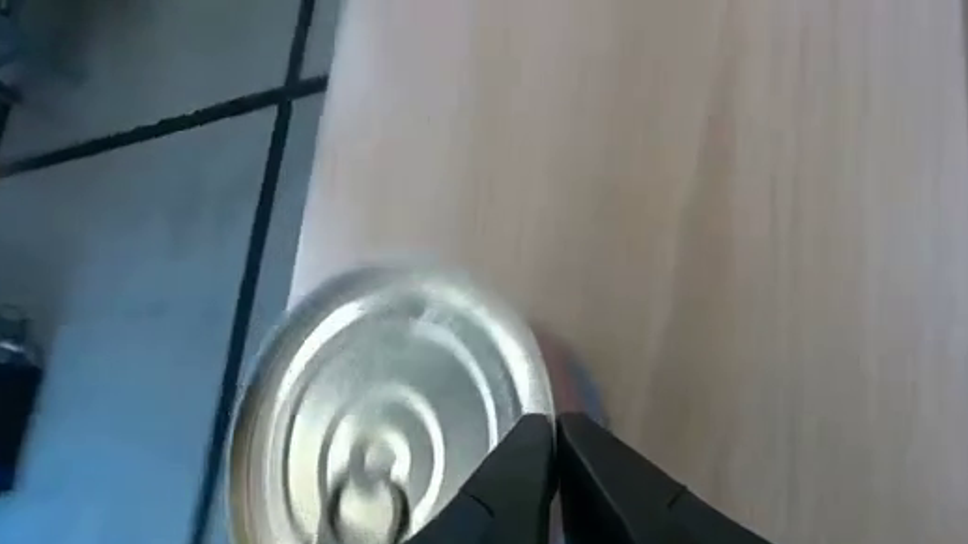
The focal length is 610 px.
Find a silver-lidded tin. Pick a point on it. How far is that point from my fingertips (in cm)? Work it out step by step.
Where the fingertips would meet: at (559, 443), depth ≈ 11.0 cm
Silver-lidded tin: at (400, 376), depth ≈ 13.8 cm
Forward = object depth - fingertip depth = 13.8 - 11.0 = 2.8 cm
Right of the fingertips ≈ -3.3 cm
Down from the fingertips ≈ -1.0 cm
Straight-line distance = sqrt(forward^2 + right^2 + down^2) = sqrt(2.8^2 + (-3.3)^2 + (-1.0)^2) = 4.4 cm
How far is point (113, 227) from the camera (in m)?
2.278
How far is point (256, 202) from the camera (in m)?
1.905
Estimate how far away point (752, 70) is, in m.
0.154
